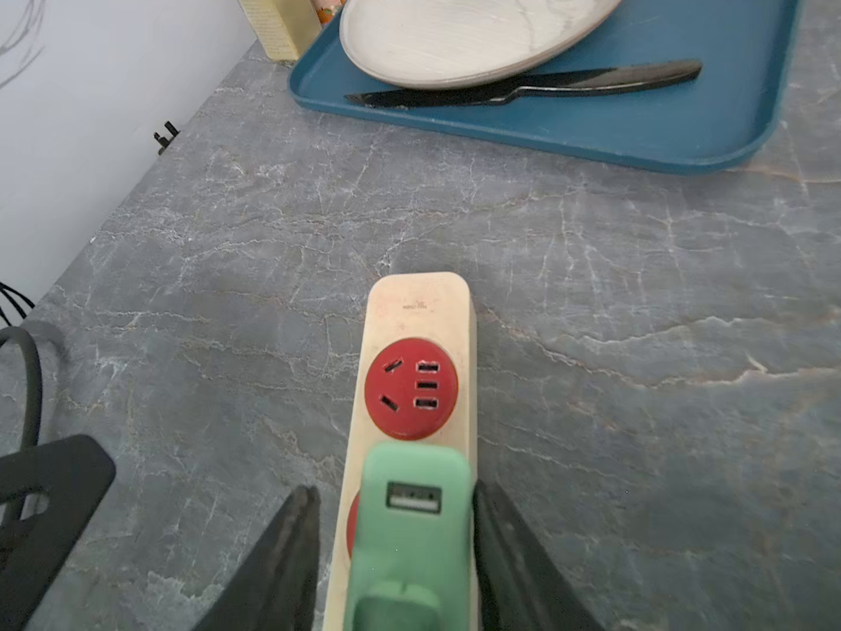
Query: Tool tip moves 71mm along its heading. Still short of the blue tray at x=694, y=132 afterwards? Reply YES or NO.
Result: YES.
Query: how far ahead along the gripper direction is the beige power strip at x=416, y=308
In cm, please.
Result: 8.2cm.
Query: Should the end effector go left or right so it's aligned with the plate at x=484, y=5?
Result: Right.
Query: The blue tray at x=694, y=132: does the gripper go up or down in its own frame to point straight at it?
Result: Up.
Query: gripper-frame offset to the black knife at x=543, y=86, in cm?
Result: Right 8.7cm, up 8.0cm, forward 19.8cm.
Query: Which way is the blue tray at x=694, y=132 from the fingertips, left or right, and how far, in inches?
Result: Right 5.9in.
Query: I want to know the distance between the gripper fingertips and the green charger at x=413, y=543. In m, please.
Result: 0.012m.
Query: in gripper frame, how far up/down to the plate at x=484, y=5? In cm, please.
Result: Up 12.8cm.
